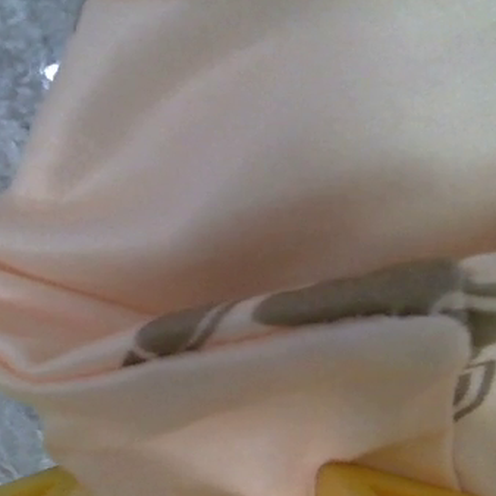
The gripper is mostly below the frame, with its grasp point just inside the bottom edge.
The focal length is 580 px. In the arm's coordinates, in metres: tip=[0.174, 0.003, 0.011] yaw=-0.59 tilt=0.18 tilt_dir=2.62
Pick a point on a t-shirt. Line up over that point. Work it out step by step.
T-shirt: pixel (313, 190)
Going straight down, the gripper lands at: (209, 494)
Gap right in the picture ~ 0.013 m
Gap up in the picture ~ 0.052 m
Picture right, in the arm's axes = (cos(yaw), sin(yaw)) = (cos(-0.59), sin(-0.59)) = (0.831, -0.556)
Picture up, in the arm's axes = (-sin(yaw), cos(yaw)) = (0.556, 0.831)
Move = gap right * picture right + gap up * picture up = 0.013 * (0.831, -0.556) + 0.052 * (0.556, 0.831) = (0.040, 0.036) m
Goal = tip + move = (0.174, 0.003) + (0.040, 0.036) = (0.214, 0.039) m
Distance to move = sqrt(0.040**2 + 0.036**2) = 0.054 m
Lined up before the move (within 0.02 m)? 0.054 >= 0.02, so no
